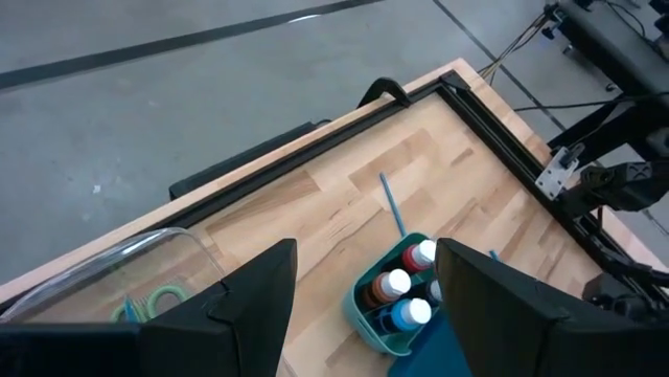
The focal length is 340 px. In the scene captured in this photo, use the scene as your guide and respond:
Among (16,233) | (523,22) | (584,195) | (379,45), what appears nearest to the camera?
(584,195)

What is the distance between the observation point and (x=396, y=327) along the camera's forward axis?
0.392 meters

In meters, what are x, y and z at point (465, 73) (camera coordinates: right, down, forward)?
(0.309, -0.284, 0.812)

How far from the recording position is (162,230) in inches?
15.63

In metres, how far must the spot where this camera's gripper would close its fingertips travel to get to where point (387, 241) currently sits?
0.417

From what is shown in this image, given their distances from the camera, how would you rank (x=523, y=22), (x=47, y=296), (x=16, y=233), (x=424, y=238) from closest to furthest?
(x=47, y=296)
(x=424, y=238)
(x=16, y=233)
(x=523, y=22)

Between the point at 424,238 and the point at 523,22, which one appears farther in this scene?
the point at 523,22

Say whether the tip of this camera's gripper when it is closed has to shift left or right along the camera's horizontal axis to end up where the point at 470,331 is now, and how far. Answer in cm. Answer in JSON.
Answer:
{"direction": "right", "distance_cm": 2.4}

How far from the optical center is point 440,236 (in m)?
0.560

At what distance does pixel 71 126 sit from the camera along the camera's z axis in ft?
4.203

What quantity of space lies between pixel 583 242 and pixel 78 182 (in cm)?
152.0

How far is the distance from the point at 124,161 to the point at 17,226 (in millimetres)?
377

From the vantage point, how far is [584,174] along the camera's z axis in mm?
649

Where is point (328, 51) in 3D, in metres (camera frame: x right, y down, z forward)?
(-0.052, -0.840, 2.029)

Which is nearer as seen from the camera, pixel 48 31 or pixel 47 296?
pixel 47 296

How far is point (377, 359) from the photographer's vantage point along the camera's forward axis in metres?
0.430

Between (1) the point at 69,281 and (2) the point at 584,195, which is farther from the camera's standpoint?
(2) the point at 584,195

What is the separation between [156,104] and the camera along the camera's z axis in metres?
1.451

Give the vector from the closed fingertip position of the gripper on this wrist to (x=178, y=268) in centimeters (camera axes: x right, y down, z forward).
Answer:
(-19.7, 7.1, 28.6)

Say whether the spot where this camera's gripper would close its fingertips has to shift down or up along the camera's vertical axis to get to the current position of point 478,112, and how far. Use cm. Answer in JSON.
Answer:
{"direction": "up", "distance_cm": 19.4}

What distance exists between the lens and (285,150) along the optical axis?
1.678 feet

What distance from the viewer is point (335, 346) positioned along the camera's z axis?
41.9 cm

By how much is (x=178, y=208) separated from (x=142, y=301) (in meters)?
0.111

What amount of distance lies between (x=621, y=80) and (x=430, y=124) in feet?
2.174

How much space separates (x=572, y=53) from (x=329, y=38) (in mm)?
2691

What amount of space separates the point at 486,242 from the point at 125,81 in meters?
1.563

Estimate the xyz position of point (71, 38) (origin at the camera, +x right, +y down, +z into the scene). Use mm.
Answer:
(-1154, -666, 1453)
